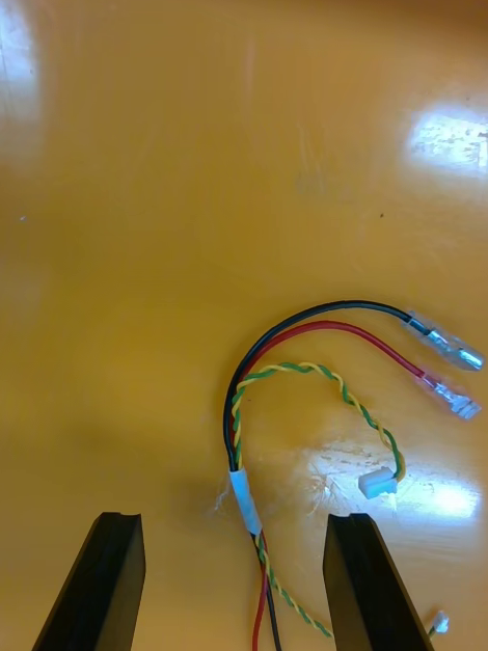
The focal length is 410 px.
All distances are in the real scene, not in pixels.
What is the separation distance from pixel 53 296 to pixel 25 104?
0.04 m

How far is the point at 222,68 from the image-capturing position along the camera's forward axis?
0.09 metres

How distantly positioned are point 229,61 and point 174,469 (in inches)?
4.19

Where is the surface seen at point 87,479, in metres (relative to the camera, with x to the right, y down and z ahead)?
(-0.047, 0.046, 0.121)

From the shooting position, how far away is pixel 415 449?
122 millimetres

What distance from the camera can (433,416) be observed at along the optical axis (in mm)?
119

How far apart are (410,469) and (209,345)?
0.240ft

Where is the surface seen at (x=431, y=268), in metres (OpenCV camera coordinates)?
(0.047, -0.014, 0.104)

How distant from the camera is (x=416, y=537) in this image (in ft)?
0.44

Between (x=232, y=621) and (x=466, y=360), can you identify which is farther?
(x=232, y=621)

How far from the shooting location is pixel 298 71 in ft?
0.29

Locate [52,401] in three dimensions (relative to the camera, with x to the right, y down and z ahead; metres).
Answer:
(-0.053, 0.021, 0.112)

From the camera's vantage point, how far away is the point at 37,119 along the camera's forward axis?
0.09 m

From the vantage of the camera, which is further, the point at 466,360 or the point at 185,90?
the point at 466,360

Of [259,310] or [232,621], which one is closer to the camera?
[259,310]

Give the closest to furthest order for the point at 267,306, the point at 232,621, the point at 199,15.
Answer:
the point at 199,15
the point at 267,306
the point at 232,621

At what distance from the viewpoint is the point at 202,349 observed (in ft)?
0.35

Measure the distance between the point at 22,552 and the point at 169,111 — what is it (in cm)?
14.0

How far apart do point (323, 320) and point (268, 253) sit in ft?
0.07

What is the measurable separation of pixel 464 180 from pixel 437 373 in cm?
5.0

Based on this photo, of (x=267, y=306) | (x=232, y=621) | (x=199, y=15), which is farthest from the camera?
(x=232, y=621)

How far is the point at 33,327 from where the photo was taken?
104 millimetres

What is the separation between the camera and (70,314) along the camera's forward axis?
104mm
